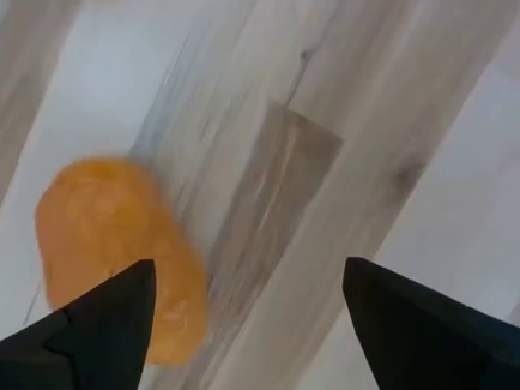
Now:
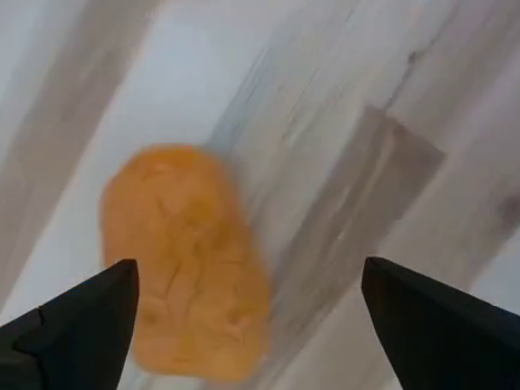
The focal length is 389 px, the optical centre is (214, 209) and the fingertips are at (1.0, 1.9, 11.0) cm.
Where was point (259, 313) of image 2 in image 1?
[197, 299]
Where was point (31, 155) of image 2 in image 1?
out of view
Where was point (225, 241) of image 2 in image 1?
[152, 240]
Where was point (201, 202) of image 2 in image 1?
[127, 208]
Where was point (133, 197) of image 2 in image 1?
[64, 209]
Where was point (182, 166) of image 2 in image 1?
[108, 177]
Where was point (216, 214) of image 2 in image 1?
[142, 217]
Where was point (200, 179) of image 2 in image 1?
[126, 187]
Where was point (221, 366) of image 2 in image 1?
[167, 350]
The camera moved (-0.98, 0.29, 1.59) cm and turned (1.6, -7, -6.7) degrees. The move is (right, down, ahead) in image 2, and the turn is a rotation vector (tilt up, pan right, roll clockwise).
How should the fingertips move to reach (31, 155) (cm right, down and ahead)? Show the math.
In image 1: out of view, so can't triangulate
Estimated depth ≈ 17.4 cm
Right of the camera = (x − centre x) × depth ÷ focal length = (31 − 214) × 17.4 ÷ 389 = -8.2 cm
Down from the camera = (y − centre y) × depth ÷ focal length = (155 − 209) × 17.4 ÷ 389 = -2.4 cm
Offset = (right, down, depth) − fingertips = (-8.2, -2.4, 17.4) − (1.0, 1.9, 11.0) = (-9.2, -4.3, 6.4) cm
Would the fingertips close on that exact spot? no
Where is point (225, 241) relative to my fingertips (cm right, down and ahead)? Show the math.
In image 1: (152, 240)
Lens distortion: small
With the camera's turn undone = (152, 240) rotated by (-1.6, 7, 6.7) degrees = (196, 246)
Disparity in x = 196 − 225 = -29 px
Pixels from centre = 196 − 214 = -18 px
Depth = (focal length × move right − pixels from centre × move ahead) ÷ disparity = (389 × (-0.98) − (-18) × 1.59) ÷ (-29) = (-381.22 − (-28.62)) ÷ (-29) = -352.6 ÷ (-29) = 12.2 cm
Right of the camera = (x − centre x) × depth ÷ focal length = (225 − 214) × 12.2 ÷ 389 = 0.3 cm
Down from the camera = (y − centre y) × depth ÷ focal length = (241 − 209) × 12.2 ÷ 389 = 1.0 cm
Offset = (right, down, depth) − fingertips = (0.3, 1.0, 12.2) − (1.0, 1.9, 11.0) = (-0.7, -0.9, 1.2) cm
Would the fingertips close on that exact spot? maybe
